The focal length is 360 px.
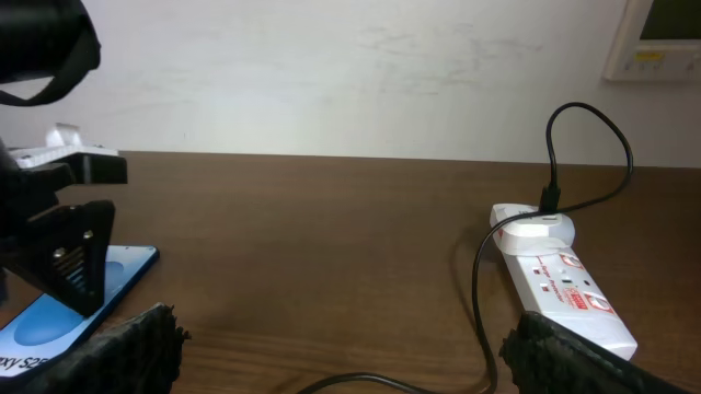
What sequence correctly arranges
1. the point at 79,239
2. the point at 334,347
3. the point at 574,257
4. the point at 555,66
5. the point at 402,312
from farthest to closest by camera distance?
the point at 555,66 > the point at 574,257 > the point at 402,312 > the point at 334,347 > the point at 79,239

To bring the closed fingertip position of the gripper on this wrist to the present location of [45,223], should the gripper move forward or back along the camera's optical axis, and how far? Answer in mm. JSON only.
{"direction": "forward", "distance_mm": 112}

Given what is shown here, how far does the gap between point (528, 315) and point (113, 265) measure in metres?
0.398

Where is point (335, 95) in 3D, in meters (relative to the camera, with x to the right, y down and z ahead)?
(-0.019, -0.165, 0.585)

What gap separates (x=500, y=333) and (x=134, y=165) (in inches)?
23.87

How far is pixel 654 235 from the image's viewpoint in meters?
0.419

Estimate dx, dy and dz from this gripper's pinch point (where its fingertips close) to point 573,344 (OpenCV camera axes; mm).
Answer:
(47, -4, -23)

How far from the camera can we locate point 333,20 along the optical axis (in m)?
0.531

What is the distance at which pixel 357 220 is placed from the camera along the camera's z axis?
1.486 feet

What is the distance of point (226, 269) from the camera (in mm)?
371

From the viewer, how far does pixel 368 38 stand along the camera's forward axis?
0.539 metres

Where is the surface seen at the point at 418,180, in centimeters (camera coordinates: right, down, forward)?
(11.1, -2.5, 55.3)

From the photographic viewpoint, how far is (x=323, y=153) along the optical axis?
2.088ft

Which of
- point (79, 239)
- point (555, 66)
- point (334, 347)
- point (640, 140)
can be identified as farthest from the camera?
point (640, 140)

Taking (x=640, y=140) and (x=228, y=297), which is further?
(x=640, y=140)

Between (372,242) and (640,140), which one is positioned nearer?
(372,242)

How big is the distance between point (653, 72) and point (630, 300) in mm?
380

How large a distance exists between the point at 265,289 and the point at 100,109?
526 mm

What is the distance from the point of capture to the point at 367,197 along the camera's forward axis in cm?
50.5

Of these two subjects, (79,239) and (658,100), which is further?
(658,100)

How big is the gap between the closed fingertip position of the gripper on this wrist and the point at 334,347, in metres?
0.212

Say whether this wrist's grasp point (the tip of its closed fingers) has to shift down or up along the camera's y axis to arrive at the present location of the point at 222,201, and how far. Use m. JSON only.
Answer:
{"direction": "up", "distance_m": 0.026}

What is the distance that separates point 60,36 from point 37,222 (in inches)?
4.67

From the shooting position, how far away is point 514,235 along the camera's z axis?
1.126 ft

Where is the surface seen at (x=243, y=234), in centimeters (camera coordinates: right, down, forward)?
(-12.5, 4.7, 42.8)

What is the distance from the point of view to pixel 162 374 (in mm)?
87

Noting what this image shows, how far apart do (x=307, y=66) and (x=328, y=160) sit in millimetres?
158
